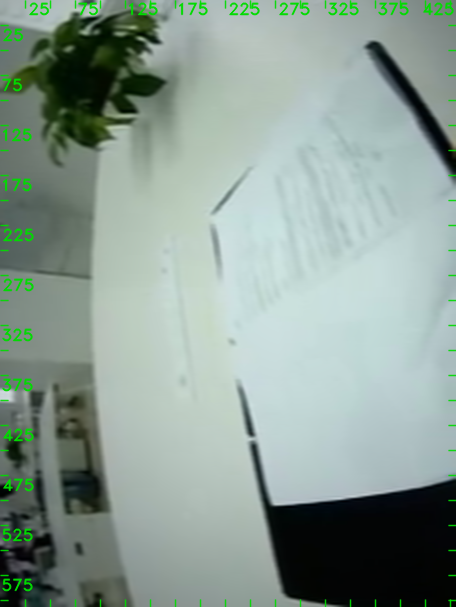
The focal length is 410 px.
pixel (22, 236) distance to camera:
125.0 in
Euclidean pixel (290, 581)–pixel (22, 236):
137.7 in
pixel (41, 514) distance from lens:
142.9 in
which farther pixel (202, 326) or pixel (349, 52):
Pixel (202, 326)
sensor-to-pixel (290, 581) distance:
13.8 in
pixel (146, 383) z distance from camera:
28.8 in
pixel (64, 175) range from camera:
111.8 in
